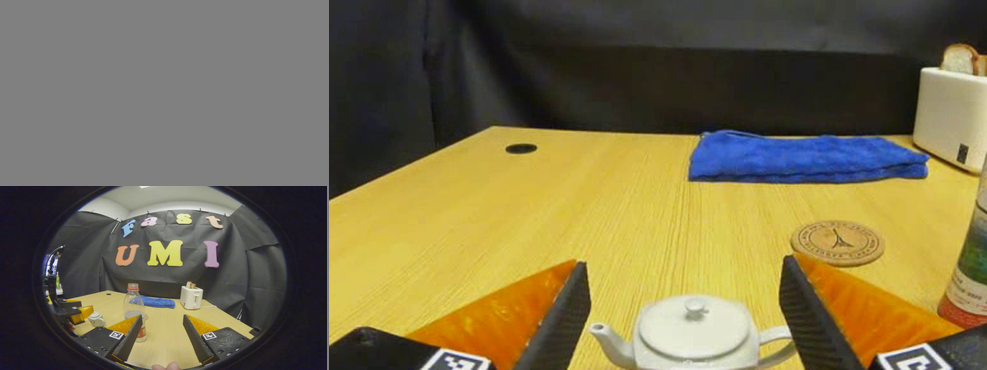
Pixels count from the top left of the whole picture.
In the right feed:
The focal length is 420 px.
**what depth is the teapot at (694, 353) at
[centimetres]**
14.4 cm.

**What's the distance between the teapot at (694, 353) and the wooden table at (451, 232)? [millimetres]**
Approximately 301 mm.

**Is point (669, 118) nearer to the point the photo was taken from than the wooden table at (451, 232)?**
no

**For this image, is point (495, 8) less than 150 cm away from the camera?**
yes

